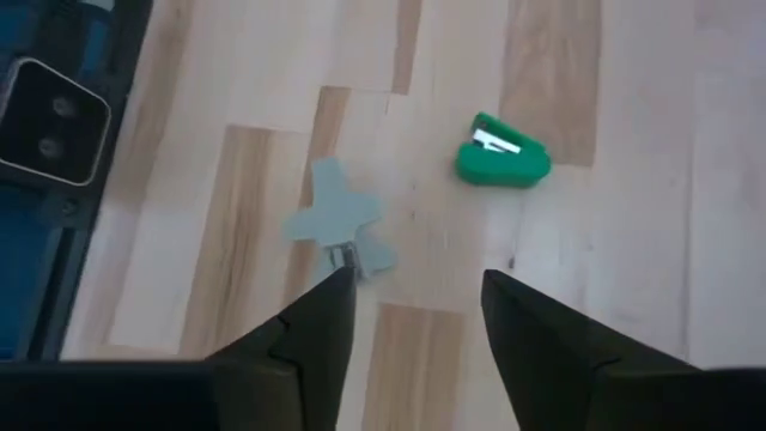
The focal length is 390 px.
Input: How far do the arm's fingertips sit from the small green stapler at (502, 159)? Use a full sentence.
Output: Distance from the claw tips to the small green stapler at (502, 159) is estimated at 81 millimeters.
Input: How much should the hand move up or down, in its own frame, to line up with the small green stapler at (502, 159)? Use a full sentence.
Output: The up/down move of the end effector in its own frame that lines it up with the small green stapler at (502, 159) is 21 millimeters up.
